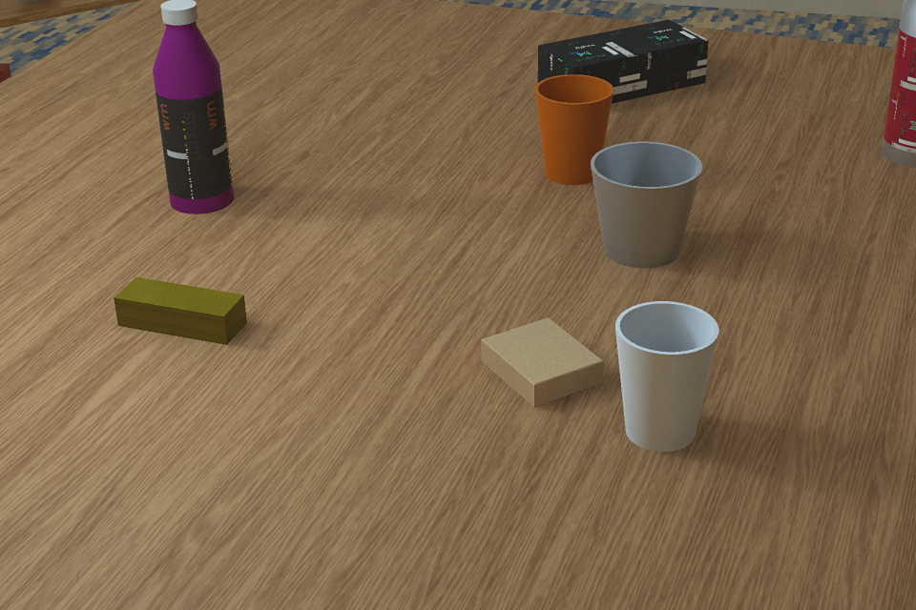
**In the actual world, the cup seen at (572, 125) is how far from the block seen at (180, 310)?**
about 0.41 m

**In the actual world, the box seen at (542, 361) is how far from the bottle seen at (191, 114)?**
about 0.42 m

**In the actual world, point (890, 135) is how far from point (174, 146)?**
about 0.66 m

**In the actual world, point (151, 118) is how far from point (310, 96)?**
about 0.17 m

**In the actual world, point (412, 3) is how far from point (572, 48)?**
about 0.35 m

